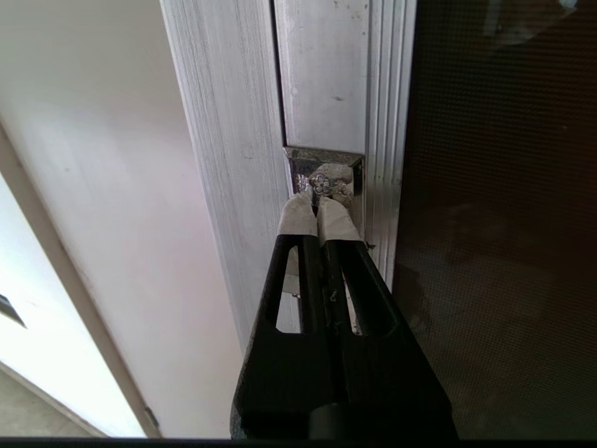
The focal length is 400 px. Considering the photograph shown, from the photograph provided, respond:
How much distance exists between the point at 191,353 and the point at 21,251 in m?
0.441

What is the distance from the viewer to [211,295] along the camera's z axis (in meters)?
0.602

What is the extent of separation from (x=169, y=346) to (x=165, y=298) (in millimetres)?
161

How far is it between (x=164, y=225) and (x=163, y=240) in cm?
3.4

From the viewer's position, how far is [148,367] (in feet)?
3.040

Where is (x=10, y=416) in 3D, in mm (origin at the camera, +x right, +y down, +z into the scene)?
(-1233, 823, 1656)

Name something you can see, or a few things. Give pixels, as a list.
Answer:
- recessed metal latch plate [324,168]

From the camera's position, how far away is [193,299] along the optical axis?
25.05 inches

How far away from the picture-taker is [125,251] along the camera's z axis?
662 millimetres

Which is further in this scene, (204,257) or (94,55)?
(204,257)

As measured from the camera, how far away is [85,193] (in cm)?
62.2

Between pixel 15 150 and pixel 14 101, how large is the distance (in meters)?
0.126

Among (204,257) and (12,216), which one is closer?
(204,257)

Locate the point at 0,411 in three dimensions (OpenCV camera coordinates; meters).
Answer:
(-1.289, 0.812, 1.674)

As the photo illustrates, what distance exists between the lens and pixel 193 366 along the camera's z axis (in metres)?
0.789

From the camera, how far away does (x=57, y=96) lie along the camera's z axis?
51.2 centimetres

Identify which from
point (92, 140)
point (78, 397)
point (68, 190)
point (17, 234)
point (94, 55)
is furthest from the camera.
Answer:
point (78, 397)

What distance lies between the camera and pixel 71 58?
45.4 cm
